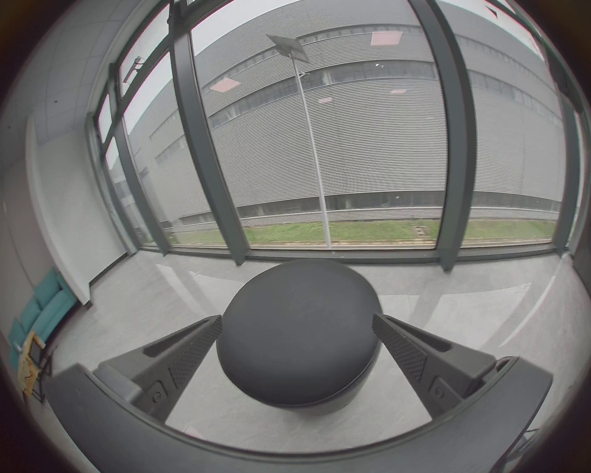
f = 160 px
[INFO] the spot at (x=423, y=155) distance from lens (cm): 57
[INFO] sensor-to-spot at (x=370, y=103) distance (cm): 55
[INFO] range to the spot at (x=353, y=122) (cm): 61
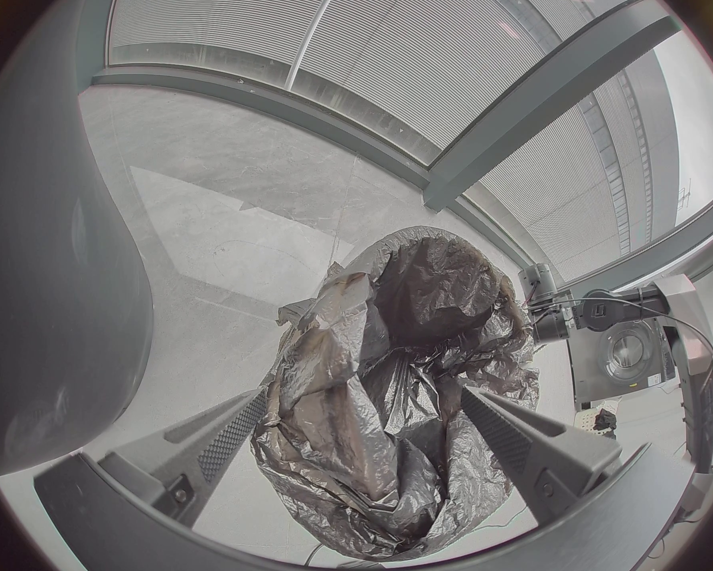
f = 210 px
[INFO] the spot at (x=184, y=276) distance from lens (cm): 26
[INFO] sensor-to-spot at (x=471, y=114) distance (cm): 47
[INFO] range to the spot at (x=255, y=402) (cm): 8
